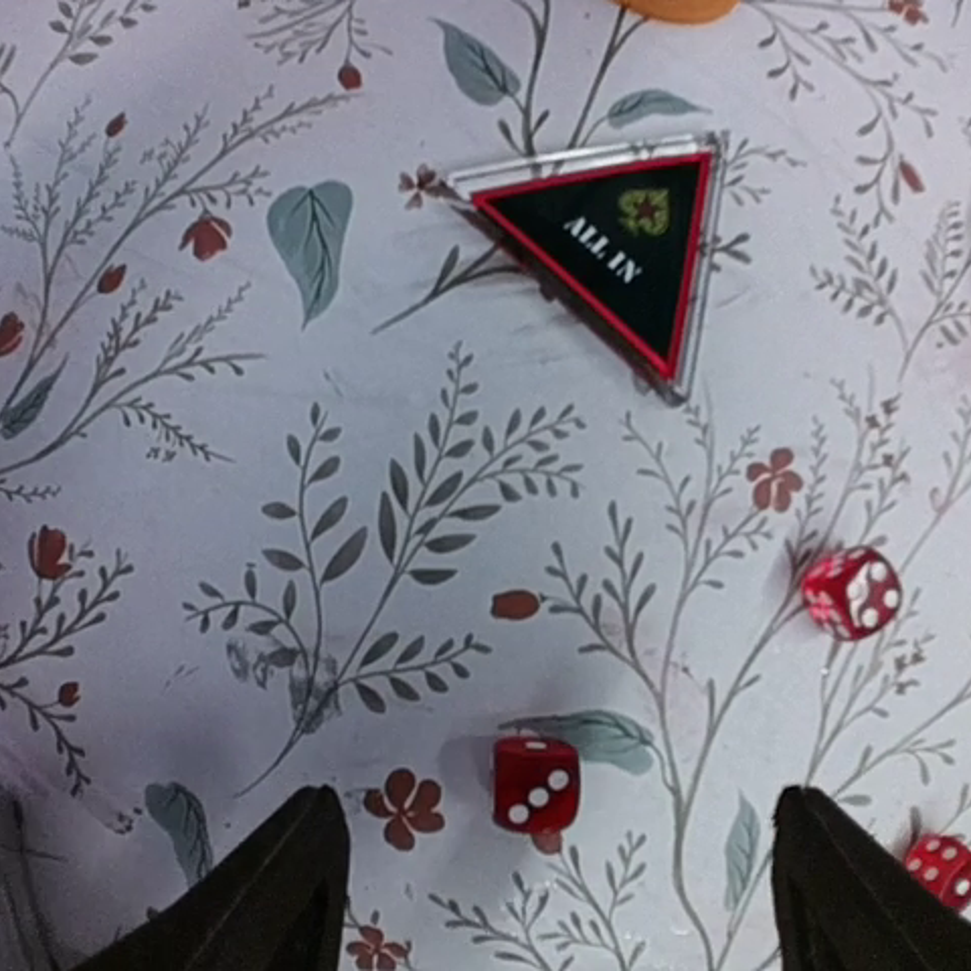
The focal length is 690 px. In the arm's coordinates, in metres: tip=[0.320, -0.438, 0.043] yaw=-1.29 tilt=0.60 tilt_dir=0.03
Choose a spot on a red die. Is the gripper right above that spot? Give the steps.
Red die: pixel (852, 595)
Spot straight below the gripper: (538, 780)
Error right in the picture ≈ 0.064 m
Error up in the picture ≈ 0.031 m
Picture right, in the arm's axes = (cos(yaw), sin(yaw)) = (cos(-1.29), sin(-1.29)) = (0.277, -0.961)
Picture up, in the arm's axes = (-sin(yaw), cos(yaw)) = (0.961, 0.277)
Move = error right · picture right + error up · picture up = 0.064 · (0.277, -0.961) + 0.031 · (0.961, 0.277) = (0.048, -0.053) m
New position = tip + move = (0.320, -0.438) + (0.048, -0.053) = (0.368, -0.491) m
Length of the move = √(0.048² + (-0.053)²) = 0.072 m
Lined up (within 0.02 m)? 0.072 ≥ 0.02, so no
